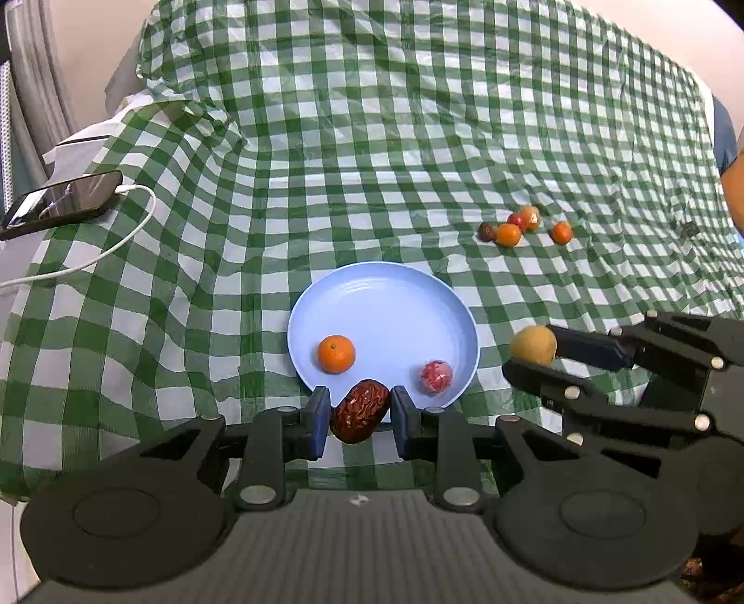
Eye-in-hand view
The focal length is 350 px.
(1) For a two-finger grasp, how wide is the pink-red fruit located at [436, 375]?
Solution: 3.2 centimetres
(2) distance from camera to the pink-red fruit located at [436, 375]?
Solution: 32.0 centimetres
(3) What is the direct line distance between the checked cloth located at [419, 140] and the blue plate located at [386, 302]?
Solution: 39.5 centimetres
(4) Please compare the checked cloth located at [419, 140] and the mandarin located at [336, 354] and say which is nearer to the camera.
Solution: the mandarin
(5) Could you check which is nearer to the camera, the green-checked cloth located at [372, 154] or the wrinkled red date located at [361, 411]?
Solution: the wrinkled red date
